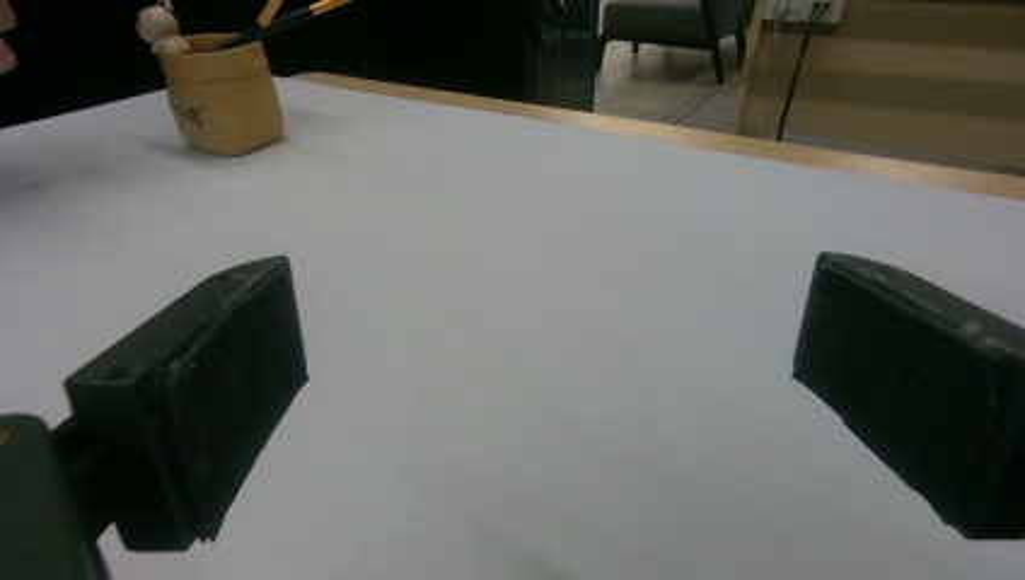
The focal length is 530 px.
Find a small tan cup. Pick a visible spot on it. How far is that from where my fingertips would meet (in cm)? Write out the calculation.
Where the fingertips would meet: at (552, 330), depth ≈ 11.2 cm
Small tan cup: at (226, 105), depth ≈ 39.0 cm
Ahead = object depth − fingertip depth = 39.0 − 11.2 = 27.8 cm
Right of the fingertips ≈ -22.2 cm
Down from the fingertips ≈ -14.8 cm
Total distance = √(ahead² + right² + down²) = √(27.8² + (-22.2)² + (-14.8)²) = 38.5 cm
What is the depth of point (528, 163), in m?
0.383
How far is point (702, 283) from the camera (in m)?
0.252
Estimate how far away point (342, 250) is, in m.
0.291
